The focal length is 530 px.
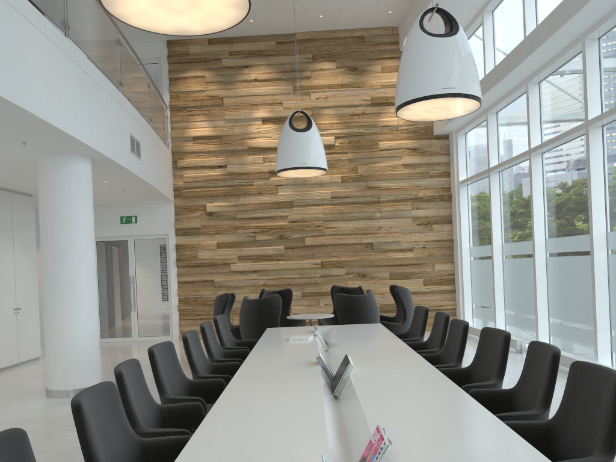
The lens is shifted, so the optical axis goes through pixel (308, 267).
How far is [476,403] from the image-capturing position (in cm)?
292

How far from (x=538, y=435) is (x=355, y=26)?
1066 cm

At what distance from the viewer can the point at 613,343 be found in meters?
6.58

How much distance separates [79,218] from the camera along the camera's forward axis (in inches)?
269

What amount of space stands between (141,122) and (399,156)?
5.54 m

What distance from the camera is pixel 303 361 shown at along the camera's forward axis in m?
4.46

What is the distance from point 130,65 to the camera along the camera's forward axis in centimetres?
859

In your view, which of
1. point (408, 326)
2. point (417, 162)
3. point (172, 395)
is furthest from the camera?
point (417, 162)

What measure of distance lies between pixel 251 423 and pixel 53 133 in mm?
4593

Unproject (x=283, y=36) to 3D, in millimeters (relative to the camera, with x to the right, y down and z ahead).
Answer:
(-539, -5111, 11805)

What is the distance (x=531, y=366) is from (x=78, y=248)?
18.3 ft

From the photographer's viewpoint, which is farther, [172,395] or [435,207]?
[435,207]

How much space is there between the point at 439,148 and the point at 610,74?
529cm

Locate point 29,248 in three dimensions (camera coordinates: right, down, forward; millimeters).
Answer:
(-5138, -355, 9852)

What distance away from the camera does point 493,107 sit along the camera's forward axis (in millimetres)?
9527

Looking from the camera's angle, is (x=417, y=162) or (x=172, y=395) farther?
(x=417, y=162)

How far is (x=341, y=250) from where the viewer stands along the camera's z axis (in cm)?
1178

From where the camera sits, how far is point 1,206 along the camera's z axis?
29.7 ft

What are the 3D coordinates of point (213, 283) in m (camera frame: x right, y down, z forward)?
(-2.11, 0.34, 11.90)

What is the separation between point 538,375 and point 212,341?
11.3 feet

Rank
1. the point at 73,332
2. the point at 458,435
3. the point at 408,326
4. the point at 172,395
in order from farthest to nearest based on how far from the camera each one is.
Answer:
1. the point at 408,326
2. the point at 73,332
3. the point at 172,395
4. the point at 458,435

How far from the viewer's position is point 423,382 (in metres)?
3.50

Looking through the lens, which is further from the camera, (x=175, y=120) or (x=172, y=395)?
(x=175, y=120)
